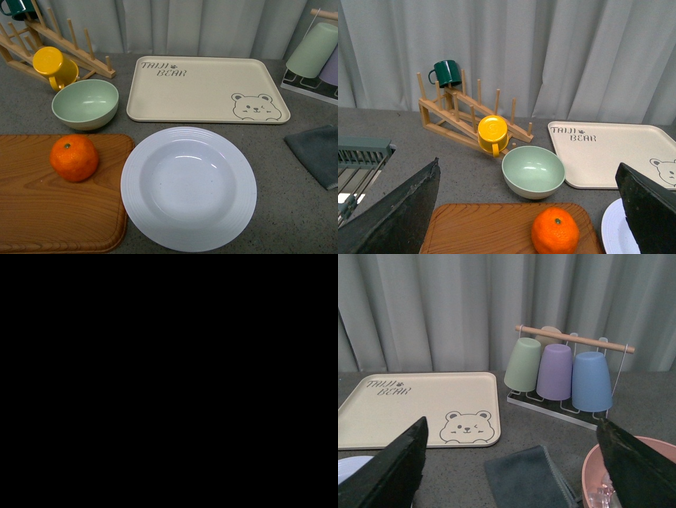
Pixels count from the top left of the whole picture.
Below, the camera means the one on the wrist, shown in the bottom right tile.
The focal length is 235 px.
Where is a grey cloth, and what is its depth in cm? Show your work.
Pixel: (526, 477)
Edge pixels: (493, 496), (562, 475)
Span in pixels = √((562 - 493)² + (496 - 475)²) = 72 px
True span ≈ 12.4 cm
Distance = focal length · true span / span in pixels = 235 · 12.4 / 72 = 40.5 cm
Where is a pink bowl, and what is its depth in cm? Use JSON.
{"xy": [594, 473], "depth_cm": 34.5}
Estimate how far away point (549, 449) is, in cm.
45.7
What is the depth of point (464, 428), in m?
0.51
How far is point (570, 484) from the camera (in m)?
0.39
